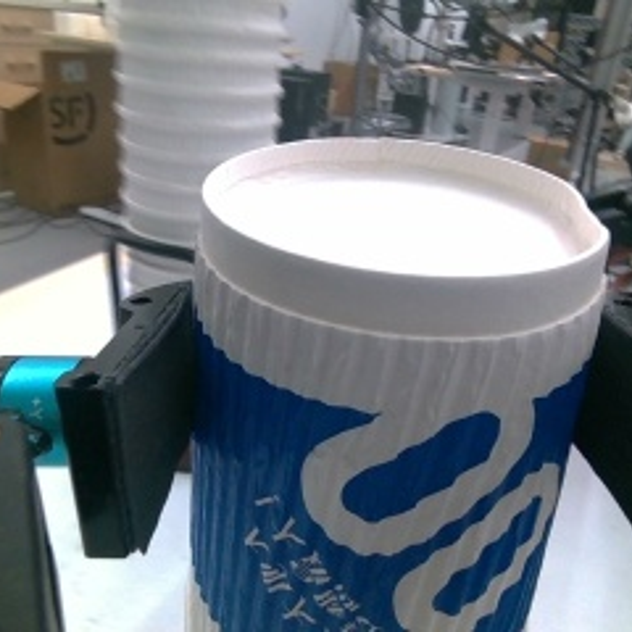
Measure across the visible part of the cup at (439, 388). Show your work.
Physical span ≈ 5.1 cm
Endpoints: (201, 383), (580, 392)
Span in pixels = √((580 − 201)² + (392 − 383)²) = 379 px
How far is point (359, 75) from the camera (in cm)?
399.8
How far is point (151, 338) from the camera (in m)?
0.080
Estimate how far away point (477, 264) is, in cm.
6.7
